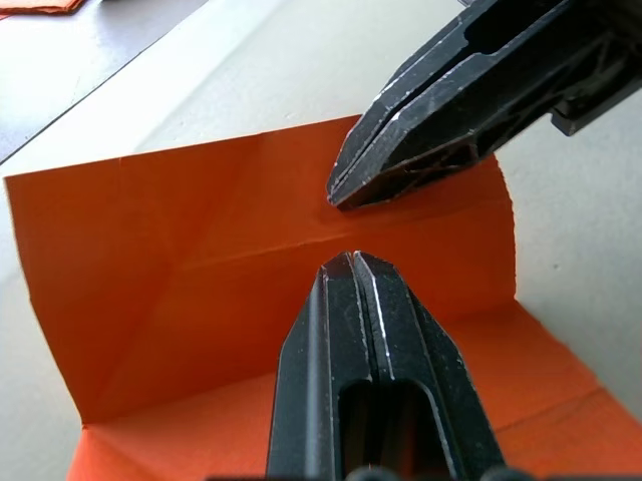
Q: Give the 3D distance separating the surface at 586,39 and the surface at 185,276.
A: Roughly 11.1 centimetres.
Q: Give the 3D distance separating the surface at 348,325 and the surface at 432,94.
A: Roughly 6.1 centimetres.
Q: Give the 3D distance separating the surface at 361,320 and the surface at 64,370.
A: Roughly 8.2 centimetres.
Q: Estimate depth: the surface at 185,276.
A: Roughly 10.5 centimetres.
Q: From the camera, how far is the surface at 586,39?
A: Roughly 8.6 centimetres.
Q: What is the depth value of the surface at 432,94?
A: Roughly 9.4 centimetres.
